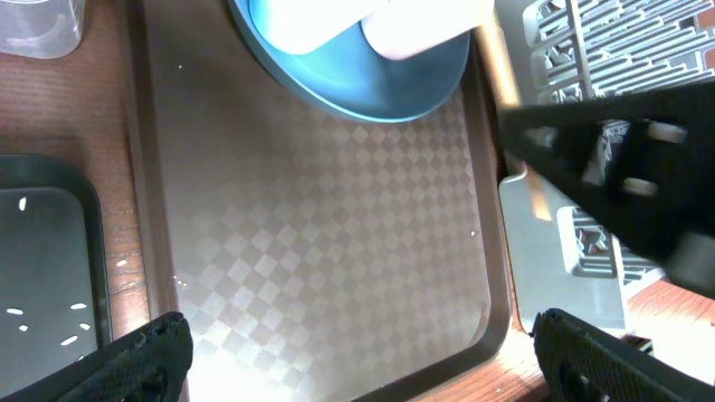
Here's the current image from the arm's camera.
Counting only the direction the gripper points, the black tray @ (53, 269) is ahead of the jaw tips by eight centimetres.
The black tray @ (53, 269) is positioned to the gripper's left.
